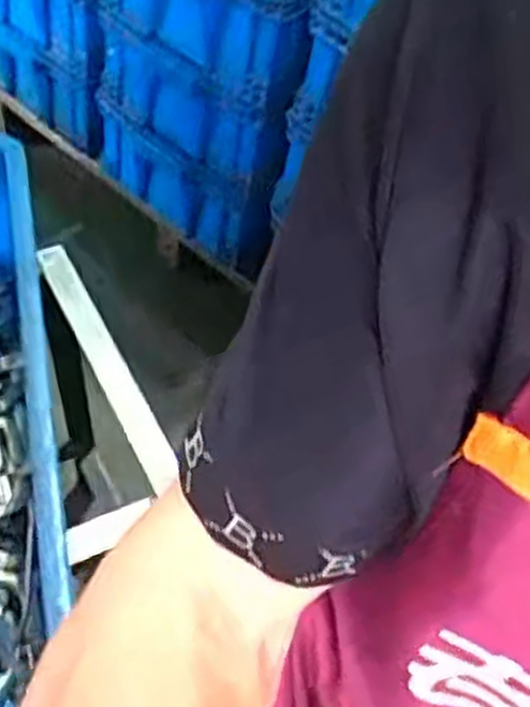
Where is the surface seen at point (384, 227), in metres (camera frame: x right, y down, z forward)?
(0.031, -0.033, 0.228)

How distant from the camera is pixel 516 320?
8.96 inches

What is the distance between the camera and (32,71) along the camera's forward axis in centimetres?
147.4

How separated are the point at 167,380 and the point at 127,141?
0.407 m

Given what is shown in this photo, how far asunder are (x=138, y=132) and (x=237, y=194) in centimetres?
23.9

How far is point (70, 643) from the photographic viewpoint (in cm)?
31.4

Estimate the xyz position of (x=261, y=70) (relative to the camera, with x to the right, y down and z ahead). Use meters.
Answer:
(-0.007, -0.360, 1.099)

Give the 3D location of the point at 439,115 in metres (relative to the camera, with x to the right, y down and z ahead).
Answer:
(0.042, -0.058, 0.216)

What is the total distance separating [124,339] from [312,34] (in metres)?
0.605

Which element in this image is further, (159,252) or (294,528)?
(159,252)

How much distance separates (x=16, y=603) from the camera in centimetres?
60.8

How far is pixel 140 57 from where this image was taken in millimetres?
1272

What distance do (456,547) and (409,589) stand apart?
3.9cm

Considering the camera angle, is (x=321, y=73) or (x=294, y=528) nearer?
(x=294, y=528)

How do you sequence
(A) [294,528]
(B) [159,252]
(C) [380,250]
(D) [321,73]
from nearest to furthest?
1. (C) [380,250]
2. (A) [294,528]
3. (D) [321,73]
4. (B) [159,252]

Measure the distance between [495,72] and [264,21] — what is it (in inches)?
35.36

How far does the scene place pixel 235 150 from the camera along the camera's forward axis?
120.1 centimetres

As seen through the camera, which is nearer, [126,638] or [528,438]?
[528,438]

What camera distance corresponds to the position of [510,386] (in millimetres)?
240

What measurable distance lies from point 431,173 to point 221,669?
0.632 feet

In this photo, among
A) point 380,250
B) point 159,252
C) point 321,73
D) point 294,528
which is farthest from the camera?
point 159,252

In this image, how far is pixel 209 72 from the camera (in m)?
1.159

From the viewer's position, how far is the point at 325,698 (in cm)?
47.1
